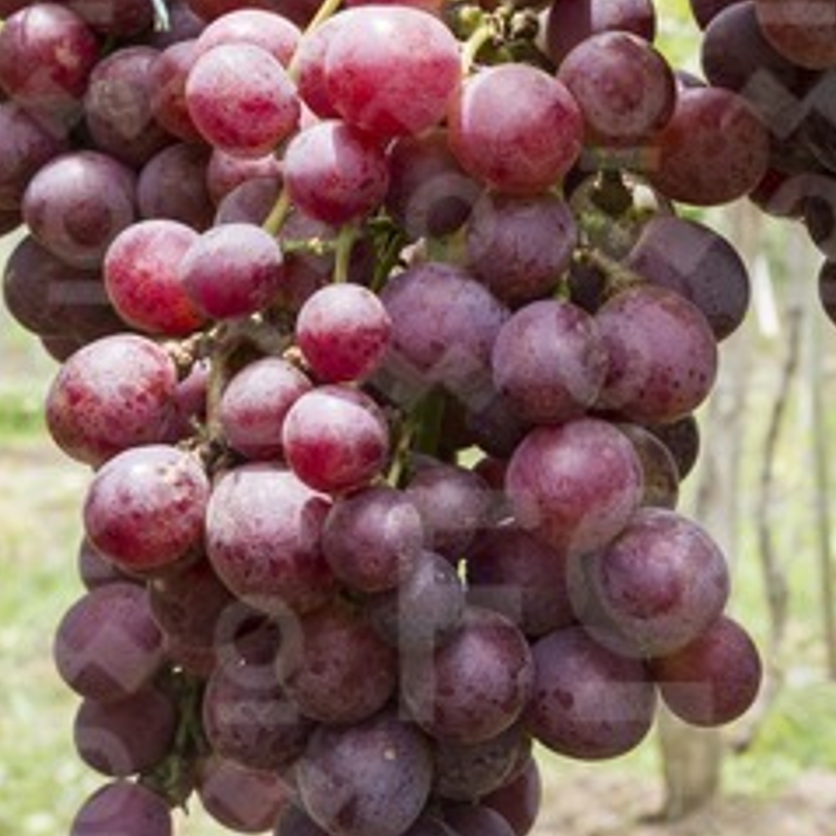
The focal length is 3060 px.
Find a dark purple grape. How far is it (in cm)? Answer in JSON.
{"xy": [589, 697], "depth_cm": 48.0}
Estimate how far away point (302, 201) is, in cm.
49.4
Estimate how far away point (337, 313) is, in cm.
47.6
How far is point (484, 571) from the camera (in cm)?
48.9
